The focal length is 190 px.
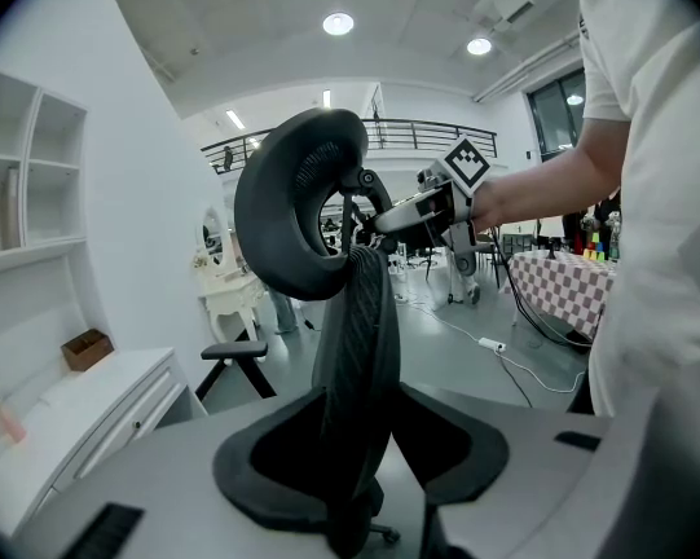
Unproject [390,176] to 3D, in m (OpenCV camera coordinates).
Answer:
(1.011, -2.631, 4.588)

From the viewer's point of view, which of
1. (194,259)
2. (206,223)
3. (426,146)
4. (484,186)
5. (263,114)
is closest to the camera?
(484,186)

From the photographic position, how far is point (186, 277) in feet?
4.689

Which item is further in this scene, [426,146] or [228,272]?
[426,146]

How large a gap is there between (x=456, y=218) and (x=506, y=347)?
185.0 centimetres

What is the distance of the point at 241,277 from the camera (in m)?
2.069

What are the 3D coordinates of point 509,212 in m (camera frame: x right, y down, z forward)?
(0.235, -0.100, 0.233)

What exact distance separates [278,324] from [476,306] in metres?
2.609

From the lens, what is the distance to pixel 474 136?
4.133 metres

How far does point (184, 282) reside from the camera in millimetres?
1383

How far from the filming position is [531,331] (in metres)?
1.492

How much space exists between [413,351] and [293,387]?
109.5 centimetres

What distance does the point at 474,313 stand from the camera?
2128 millimetres

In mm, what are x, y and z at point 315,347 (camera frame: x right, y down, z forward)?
(-371, 718, 1975)

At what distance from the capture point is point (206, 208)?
5.912 feet

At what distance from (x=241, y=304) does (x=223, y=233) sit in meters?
1.127

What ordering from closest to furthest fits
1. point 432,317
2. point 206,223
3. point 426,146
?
point 206,223 < point 432,317 < point 426,146

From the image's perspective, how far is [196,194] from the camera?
5.348 ft

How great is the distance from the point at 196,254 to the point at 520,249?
657.1cm

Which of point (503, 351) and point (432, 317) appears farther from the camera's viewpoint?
point (432, 317)

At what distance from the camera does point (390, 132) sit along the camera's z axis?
414.3cm

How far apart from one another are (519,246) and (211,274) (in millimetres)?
6474

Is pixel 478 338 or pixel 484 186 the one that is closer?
pixel 484 186
